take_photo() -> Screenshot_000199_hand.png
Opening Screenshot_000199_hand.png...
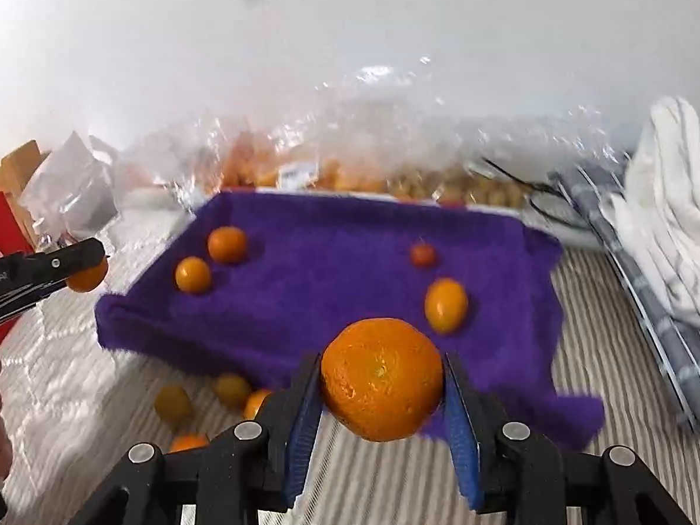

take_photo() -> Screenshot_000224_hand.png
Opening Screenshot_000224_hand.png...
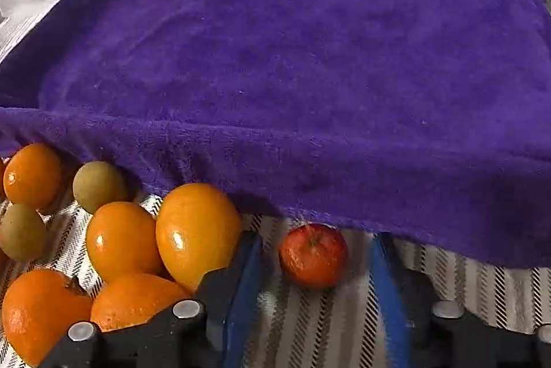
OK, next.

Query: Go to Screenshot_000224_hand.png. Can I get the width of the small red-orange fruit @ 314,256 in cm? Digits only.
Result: 2.3
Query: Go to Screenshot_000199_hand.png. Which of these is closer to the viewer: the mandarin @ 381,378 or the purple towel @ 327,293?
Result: mandarin
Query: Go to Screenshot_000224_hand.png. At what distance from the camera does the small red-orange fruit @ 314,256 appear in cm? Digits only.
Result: 11.1
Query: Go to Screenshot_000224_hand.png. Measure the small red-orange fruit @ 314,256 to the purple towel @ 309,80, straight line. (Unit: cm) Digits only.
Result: 9.5
